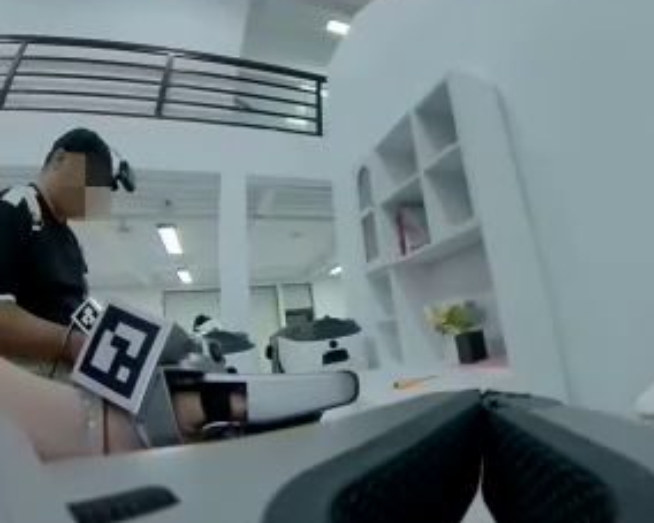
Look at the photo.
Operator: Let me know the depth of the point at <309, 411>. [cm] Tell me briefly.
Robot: Somewhere near 24.3 centimetres.
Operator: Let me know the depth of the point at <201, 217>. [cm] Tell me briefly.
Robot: Somewhere near 455.9 centimetres.
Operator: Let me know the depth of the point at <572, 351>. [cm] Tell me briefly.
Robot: Somewhere near 97.4 centimetres.
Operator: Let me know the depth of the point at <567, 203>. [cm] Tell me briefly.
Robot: Somewhere near 95.5 centimetres.
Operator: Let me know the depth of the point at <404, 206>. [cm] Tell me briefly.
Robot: Somewhere near 171.8 centimetres.
